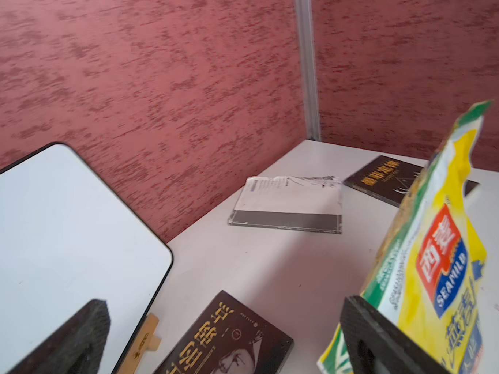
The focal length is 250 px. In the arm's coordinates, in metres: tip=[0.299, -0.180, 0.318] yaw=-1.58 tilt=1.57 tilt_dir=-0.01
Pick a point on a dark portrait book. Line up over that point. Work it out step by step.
Dark portrait book: pixel (231, 351)
Where the gripper would land: below the image
Offset right in the image ~ -0.067 m
Offset up in the image ~ 0.147 m
Image right, in the arm's axes = (cos(yaw), sin(yaw)) = (cos(-1.58), sin(-1.58)) = (-0.009, -1.000)
Image up, in the arm's axes = (-sin(yaw), cos(yaw)) = (1.000, -0.009)
Move = offset right * image right + offset up * image up = -0.067 * (-0.009, -1.000) + 0.147 * (1.000, -0.009) = (0.148, 0.066) m
Target = tip + move = (0.299, -0.180) + (0.148, 0.066) = (0.447, -0.114) m
Distance to move = sqrt(0.148**2 + 0.066**2) = 0.162 m
Already lined up (within 0.02 m)? 0.162 >= 0.02, so no
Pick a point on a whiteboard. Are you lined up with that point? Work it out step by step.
Whiteboard: pixel (36, 243)
Where the gripper would land: below the image
Offset right in the image ~ -0.293 m
Offset up in the image ~ 0.198 m
Image right, in the arm's axes = (cos(yaw), sin(yaw)) = (cos(-1.58), sin(-1.58)) = (-0.009, -1.000)
Image up, in the arm's axes = (-sin(yaw), cos(yaw)) = (1.000, -0.009)
Move = offset right * image right + offset up * image up = -0.293 * (-0.009, -1.000) + 0.198 * (1.000, -0.009) = (0.201, 0.291) m
Target = tip + move = (0.299, -0.180) + (0.201, 0.291) = (0.500, 0.111) m
Distance to move = sqrt(0.201**2 + 0.291**2) = 0.354 m
Lined up (within 0.02 m)? 0.354 >= 0.02, so no
